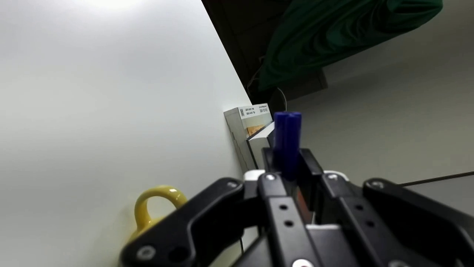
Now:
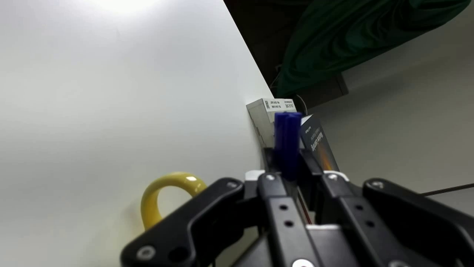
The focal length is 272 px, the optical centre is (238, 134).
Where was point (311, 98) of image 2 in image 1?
[290, 90]
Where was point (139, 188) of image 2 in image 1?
[131, 193]
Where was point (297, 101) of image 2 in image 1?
[277, 95]
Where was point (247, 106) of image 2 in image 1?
[224, 113]
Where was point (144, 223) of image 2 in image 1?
[136, 222]
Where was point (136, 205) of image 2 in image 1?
[129, 207]
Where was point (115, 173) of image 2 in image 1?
[113, 183]
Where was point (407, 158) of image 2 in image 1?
[376, 153]
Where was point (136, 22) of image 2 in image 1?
[128, 49]
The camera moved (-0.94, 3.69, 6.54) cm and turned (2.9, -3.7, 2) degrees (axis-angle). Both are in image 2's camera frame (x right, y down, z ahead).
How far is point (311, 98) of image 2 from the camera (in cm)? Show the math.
Same point in image 1: (290, 90)
Lens distortion: small
Without the rotation = (290, 90) rotated by (-2.9, 3.7, -2) degrees = (307, 101)
Parallax in x = 307 - 311 = -4 px, too small to triangulate
Estimated depth ≈ 299.5 cm
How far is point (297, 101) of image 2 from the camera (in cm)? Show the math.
Same point in image 1: (277, 95)
Lens distortion: small
Without the rotation = (277, 95) rotated by (-2.9, 3.7, -2) degrees = (294, 107)
Parallax in y = 107 - 101 = 6 px, too small to triangulate
Estimated depth ≈ 228.4 cm
